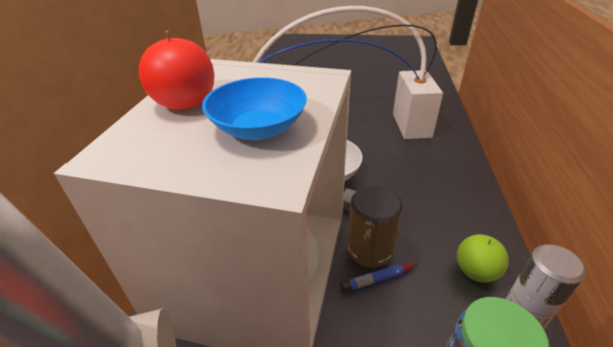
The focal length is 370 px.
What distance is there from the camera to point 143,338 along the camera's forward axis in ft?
1.041

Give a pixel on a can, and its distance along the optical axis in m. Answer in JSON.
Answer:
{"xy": [374, 225], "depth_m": 0.507}

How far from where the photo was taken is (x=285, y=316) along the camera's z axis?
386 mm

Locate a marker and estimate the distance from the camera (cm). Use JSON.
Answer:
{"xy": [375, 277], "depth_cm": 54.1}

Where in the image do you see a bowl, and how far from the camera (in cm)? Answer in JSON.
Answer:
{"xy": [255, 107], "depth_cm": 39.4}

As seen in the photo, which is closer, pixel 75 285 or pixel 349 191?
pixel 75 285

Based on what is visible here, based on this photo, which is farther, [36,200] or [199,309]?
[36,200]

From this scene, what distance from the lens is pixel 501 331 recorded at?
0.362m

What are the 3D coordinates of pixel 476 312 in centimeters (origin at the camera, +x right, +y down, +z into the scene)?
(17.4, 14.3, 37.7)

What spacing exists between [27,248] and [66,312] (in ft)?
0.178

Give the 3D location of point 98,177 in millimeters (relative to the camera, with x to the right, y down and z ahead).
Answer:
(-179, 3, 317)

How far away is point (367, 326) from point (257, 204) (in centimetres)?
30.4

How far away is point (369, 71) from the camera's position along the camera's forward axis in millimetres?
1122

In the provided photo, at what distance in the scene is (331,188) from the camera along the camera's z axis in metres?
0.590

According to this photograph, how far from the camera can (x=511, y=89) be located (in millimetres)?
1011

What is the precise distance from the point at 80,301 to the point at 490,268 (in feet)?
1.601

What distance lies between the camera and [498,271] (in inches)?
20.13

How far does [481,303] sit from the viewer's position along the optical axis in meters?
0.385

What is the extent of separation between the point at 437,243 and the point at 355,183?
0.193 m

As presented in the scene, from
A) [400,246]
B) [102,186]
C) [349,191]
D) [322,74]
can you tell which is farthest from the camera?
[349,191]
